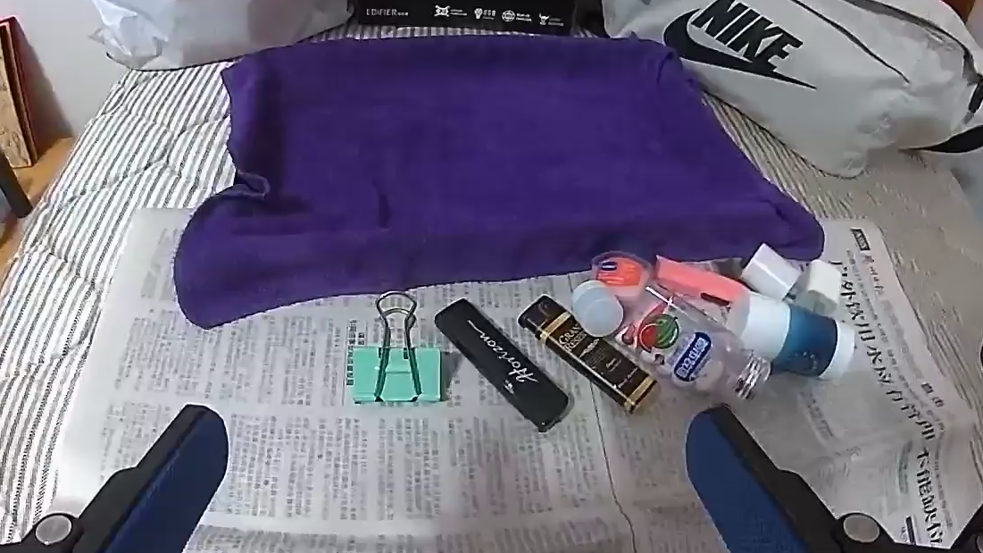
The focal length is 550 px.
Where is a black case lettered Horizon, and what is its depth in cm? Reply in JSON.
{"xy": [505, 363], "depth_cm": 25.8}
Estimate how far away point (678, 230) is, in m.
0.30
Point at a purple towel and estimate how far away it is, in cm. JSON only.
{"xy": [467, 152], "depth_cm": 36.7}
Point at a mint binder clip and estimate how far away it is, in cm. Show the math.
Pixel: (396, 367)
Opposite edges: (348, 349), (441, 349)
Span in pixels = 441 - 348 = 93 px
Real span ≈ 4.4 cm
Distance from the camera = focal length × real span / span in pixels = 550 × 4.4 / 93 = 26.0 cm
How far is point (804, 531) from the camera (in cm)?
6.3
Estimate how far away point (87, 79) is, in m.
0.59
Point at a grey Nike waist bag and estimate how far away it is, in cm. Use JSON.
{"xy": [788, 17], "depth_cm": 36.3}
